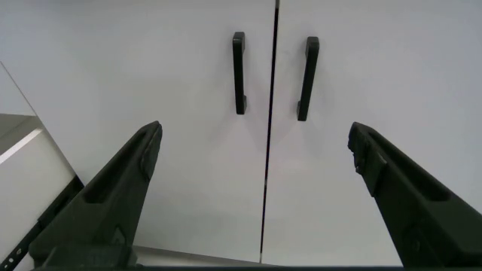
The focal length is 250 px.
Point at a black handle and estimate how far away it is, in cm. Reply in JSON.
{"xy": [312, 41], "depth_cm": 26.4}
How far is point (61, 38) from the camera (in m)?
0.31
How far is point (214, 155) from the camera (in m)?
0.41
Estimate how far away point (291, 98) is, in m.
0.32
